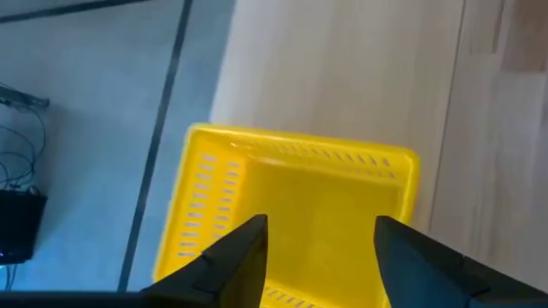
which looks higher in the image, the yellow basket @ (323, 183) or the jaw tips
The yellow basket @ (323, 183) is higher in the image.
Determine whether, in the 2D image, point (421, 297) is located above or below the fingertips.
In the 2D image, point (421, 297) is below the fingertips.
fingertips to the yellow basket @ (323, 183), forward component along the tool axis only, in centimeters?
12 centimeters from the fingertips.
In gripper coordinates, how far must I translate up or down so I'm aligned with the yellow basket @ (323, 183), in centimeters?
You'd move 3 centimeters down.
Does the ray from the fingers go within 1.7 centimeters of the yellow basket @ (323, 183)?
nope
